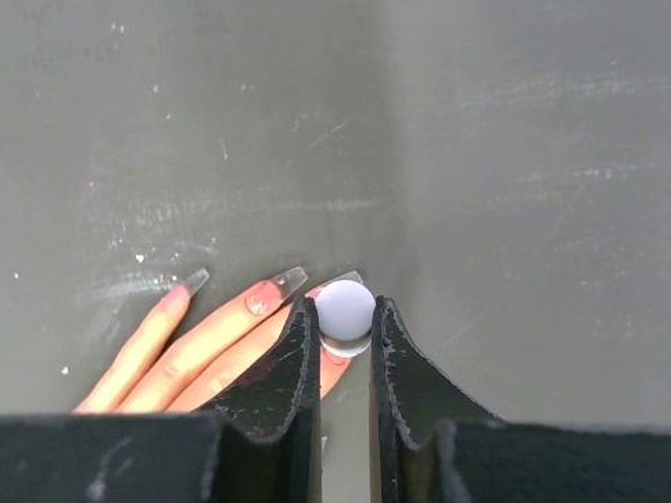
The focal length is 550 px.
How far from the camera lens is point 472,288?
187 millimetres

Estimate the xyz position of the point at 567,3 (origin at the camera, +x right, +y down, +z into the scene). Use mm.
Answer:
(72, -77, 162)

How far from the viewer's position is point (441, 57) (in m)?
0.173

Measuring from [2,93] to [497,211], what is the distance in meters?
0.187

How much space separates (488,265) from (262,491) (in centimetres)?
14.8

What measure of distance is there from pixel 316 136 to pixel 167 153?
0.056 metres

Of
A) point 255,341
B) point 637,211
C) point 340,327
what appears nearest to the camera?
point 340,327

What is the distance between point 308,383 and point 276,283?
0.106 m

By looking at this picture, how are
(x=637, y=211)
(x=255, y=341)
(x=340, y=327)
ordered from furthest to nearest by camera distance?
(x=255, y=341) → (x=637, y=211) → (x=340, y=327)

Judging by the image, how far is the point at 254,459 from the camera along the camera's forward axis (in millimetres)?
45

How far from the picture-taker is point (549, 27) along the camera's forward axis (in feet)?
0.539

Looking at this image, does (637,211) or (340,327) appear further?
(637,211)

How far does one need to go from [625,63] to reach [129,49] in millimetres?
167

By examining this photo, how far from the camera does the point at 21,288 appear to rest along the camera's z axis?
0.224m

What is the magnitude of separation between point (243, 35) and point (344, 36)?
3.5 centimetres

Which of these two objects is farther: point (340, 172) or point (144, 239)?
point (144, 239)

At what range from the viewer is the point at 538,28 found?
16.5 cm

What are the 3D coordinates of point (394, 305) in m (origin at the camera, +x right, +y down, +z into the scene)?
(0.015, 0.013, 0.137)

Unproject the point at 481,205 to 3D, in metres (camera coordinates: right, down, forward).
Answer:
(0.049, -0.015, 0.180)

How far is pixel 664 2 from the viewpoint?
156 mm

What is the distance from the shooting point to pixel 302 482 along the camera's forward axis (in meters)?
0.077

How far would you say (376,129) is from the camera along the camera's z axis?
182 mm

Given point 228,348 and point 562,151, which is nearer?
point 562,151
